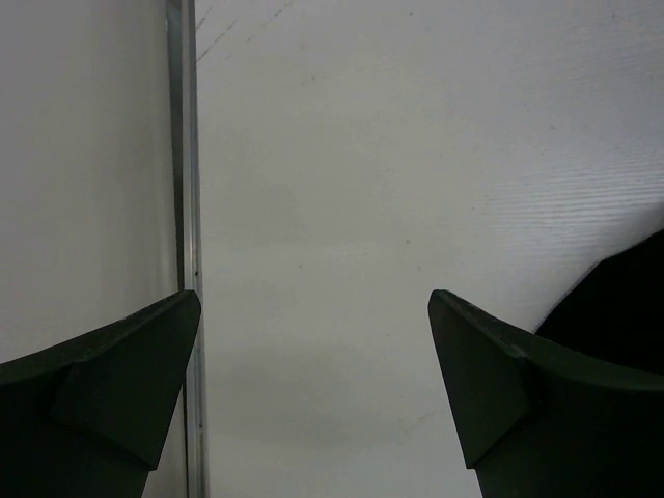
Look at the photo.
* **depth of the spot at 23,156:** 29.8 centimetres
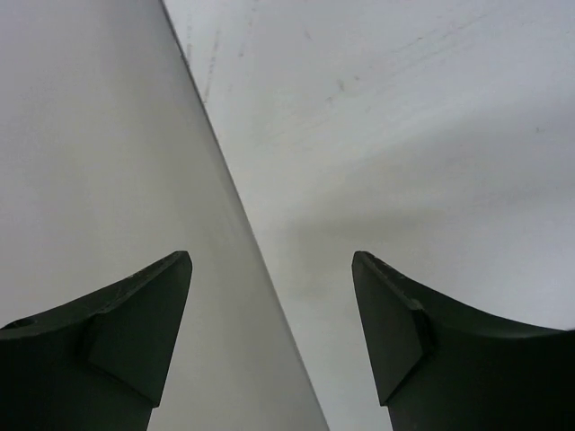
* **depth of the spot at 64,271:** 25.6 centimetres
